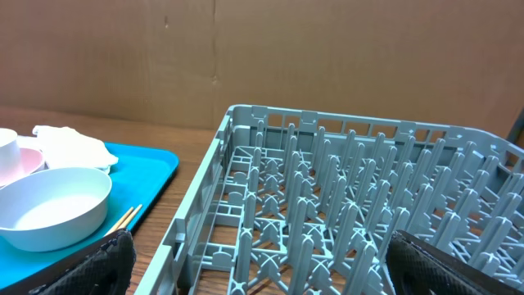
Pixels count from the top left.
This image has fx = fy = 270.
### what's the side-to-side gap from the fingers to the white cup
12.4 in left

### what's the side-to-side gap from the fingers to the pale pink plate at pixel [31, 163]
12.4 in left

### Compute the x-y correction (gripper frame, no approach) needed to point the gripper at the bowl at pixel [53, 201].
10.7 in left; 5.4 in down

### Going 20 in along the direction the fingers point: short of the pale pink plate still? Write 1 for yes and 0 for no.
0

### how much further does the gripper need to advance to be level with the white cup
8.7 in

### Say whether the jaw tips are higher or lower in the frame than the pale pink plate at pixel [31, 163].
lower

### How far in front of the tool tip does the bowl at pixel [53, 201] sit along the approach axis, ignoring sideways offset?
8.2 in

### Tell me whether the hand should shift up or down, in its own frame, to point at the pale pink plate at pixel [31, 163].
down

